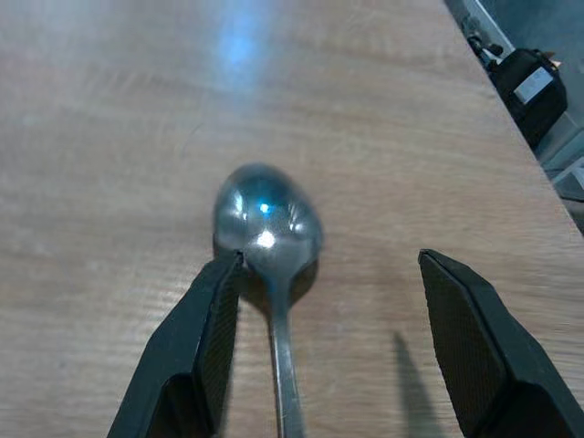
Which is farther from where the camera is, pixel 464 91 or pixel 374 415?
pixel 464 91

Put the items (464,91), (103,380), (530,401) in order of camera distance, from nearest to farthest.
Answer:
(530,401) < (103,380) < (464,91)

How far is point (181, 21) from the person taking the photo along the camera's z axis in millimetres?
194

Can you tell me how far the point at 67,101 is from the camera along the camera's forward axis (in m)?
0.143

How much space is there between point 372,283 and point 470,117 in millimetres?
129

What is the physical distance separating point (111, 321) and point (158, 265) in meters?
0.019

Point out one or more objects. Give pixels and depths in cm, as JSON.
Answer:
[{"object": "spoon", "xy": [267, 224], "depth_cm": 11.5}]

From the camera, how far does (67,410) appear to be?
0.089 meters

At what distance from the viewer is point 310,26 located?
0.217 metres

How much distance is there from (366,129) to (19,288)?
0.142 m

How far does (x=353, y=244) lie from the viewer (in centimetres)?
13.0

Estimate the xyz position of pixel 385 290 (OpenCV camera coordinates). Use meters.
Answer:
(0.030, 0.024, 0.117)

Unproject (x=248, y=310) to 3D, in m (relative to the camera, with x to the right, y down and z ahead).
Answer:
(-0.014, 0.031, 0.116)

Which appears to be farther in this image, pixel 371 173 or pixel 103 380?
pixel 371 173

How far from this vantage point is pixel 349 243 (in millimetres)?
131

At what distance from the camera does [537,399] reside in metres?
0.061

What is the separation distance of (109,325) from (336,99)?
0.449 feet

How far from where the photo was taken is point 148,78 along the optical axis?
16.0cm
